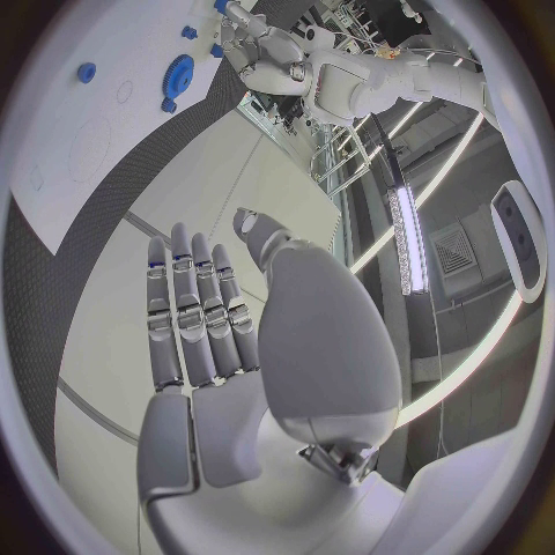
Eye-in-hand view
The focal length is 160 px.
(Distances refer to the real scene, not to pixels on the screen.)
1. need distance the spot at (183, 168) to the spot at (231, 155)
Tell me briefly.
Best guess: 423 millimetres.
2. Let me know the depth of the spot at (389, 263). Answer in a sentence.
That's 2075 millimetres.
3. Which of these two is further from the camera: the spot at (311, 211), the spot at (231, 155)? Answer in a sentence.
The spot at (311, 211) is the farther one.
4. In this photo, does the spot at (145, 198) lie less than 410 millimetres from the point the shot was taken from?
no
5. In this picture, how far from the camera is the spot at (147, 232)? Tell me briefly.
Somewhere near 1035 millimetres.
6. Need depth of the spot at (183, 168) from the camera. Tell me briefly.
Close to 1051 millimetres.
